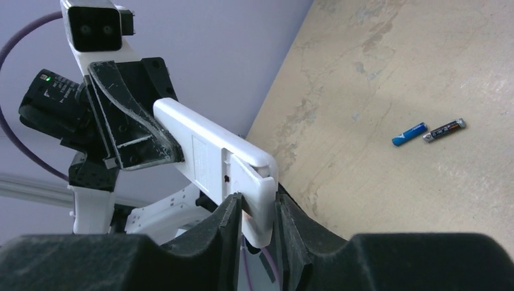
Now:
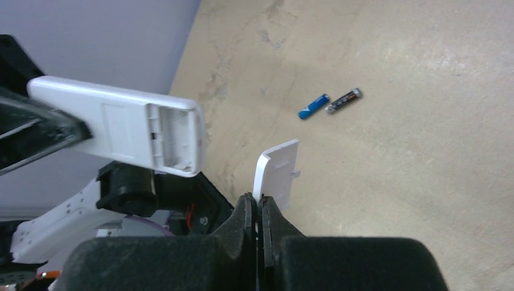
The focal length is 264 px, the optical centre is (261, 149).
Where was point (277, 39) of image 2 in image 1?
[373, 70]
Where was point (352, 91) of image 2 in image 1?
[455, 121]
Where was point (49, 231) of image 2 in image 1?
[155, 219]
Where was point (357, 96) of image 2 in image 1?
[460, 126]
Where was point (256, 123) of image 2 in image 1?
[344, 147]
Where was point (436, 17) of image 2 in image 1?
out of view
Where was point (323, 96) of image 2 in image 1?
[421, 124]
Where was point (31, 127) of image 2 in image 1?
moved
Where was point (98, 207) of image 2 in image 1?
[197, 204]
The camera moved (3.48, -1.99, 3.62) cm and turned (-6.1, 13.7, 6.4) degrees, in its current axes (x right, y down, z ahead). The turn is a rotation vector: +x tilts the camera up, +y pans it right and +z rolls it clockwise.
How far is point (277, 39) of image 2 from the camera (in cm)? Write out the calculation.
Same point in image 1: (373, 70)
Lens distortion: small
With the camera's turn undone = (373, 70) rotated by (6.1, -13.7, -6.4) degrees = (297, 36)
Disparity in x = 297 - 277 = 20 px
Pixels from centre = 297 - 261 = 36 px
Depth = (focal length * move right - pixels from centre * move ahead) / disparity = (264 * 3.48 - 36 * 3.62) / 20 = (918.72 - 130.32) / 20 = 788.4 / 20 = 39.4 cm
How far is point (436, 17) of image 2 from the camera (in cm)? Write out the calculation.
Same point in image 1: out of view, so can't triangulate
Estimated depth ~ 24.1 cm
